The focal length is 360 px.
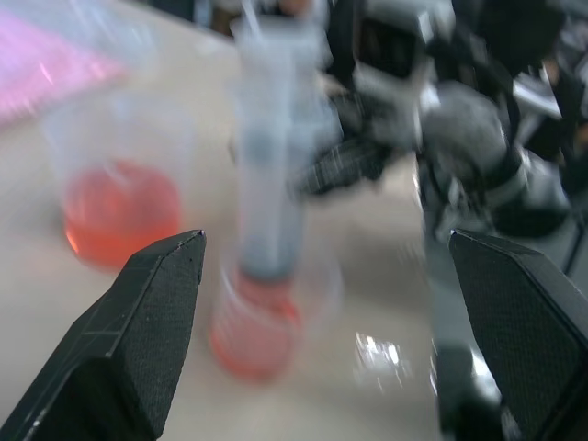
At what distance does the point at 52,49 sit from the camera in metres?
0.438

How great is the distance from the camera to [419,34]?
19.3 centimetres

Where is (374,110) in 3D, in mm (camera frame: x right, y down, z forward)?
(50, -70, 222)

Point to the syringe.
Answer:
[272, 174]

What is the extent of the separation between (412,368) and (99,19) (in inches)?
22.33

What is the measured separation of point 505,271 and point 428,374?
0.253 meters

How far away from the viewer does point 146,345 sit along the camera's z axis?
0.064 meters

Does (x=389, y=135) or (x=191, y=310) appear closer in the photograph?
(x=191, y=310)

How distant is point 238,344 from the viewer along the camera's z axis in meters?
0.226

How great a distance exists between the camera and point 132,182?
10.30 inches

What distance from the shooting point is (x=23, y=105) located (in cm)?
35.8

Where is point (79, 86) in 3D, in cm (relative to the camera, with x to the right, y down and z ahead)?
(-24.6, -16.0, 41.3)

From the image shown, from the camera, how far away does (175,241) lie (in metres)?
0.086

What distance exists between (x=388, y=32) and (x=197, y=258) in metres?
0.172

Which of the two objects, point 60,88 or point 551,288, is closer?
point 551,288

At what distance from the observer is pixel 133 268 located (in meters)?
0.072

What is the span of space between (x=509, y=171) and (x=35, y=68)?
50.0 cm

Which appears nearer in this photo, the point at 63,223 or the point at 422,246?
the point at 63,223
